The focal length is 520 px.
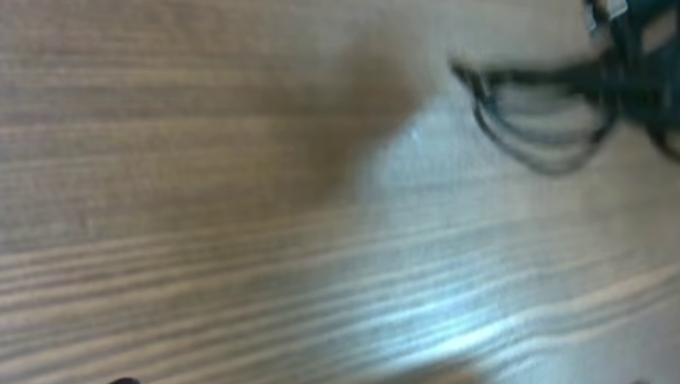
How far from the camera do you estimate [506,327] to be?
0.341 metres

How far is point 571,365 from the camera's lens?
1.259 ft

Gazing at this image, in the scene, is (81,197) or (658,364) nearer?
(81,197)

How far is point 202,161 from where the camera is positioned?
23.2 centimetres

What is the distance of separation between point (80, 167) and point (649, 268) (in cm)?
43.4

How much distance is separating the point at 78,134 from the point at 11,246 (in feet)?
0.158

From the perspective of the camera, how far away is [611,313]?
15.81 inches

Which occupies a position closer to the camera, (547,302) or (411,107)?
(411,107)

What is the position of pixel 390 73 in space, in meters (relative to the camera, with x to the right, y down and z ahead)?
(0.027, -0.061, 0.271)

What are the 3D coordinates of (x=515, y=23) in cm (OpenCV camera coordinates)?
(10.7, -10.2, 30.8)

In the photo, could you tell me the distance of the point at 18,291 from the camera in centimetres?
20.6

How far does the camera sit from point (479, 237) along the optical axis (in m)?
0.317

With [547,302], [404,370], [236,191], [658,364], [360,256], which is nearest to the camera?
[236,191]

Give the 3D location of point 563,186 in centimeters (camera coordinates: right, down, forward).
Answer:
(15.8, -0.4, 35.0)

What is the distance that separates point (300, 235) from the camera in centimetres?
25.9

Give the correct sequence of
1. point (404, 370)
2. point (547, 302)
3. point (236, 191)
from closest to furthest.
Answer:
point (236, 191)
point (404, 370)
point (547, 302)

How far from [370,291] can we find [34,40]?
0.608 feet

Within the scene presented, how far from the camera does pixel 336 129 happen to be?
10.26 inches

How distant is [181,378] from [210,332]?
24mm

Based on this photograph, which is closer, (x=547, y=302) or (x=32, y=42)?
(x=32, y=42)

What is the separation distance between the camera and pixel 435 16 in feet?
0.919

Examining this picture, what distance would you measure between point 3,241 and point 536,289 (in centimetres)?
30.7

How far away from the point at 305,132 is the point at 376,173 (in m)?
0.046
